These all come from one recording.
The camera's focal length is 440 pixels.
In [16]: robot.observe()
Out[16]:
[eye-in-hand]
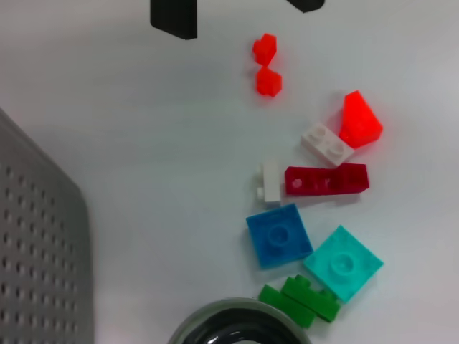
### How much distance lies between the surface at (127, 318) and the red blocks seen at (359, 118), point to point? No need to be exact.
19 cm.

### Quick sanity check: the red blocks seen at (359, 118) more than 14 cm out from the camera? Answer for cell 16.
Yes.

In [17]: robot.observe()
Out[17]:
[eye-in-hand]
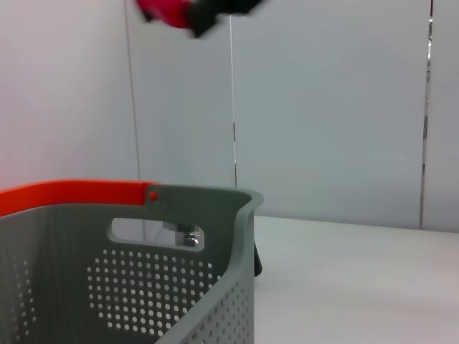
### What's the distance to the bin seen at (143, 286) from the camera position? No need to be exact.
44 cm.

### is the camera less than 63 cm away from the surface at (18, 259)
Yes.

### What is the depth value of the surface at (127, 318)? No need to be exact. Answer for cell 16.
26 cm.

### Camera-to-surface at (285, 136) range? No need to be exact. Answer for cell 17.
93 cm.

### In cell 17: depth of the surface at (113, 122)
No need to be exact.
58 cm.

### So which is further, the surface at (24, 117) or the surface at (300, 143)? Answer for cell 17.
The surface at (300, 143).

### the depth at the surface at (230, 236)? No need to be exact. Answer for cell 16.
27 cm.

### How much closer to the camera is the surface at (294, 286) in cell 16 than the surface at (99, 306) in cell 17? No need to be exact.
22 cm.

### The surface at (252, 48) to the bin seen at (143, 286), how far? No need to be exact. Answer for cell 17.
63 cm.

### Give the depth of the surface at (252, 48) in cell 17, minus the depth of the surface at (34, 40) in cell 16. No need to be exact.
57 cm.

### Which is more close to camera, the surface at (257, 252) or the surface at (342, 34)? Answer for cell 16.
The surface at (257, 252).

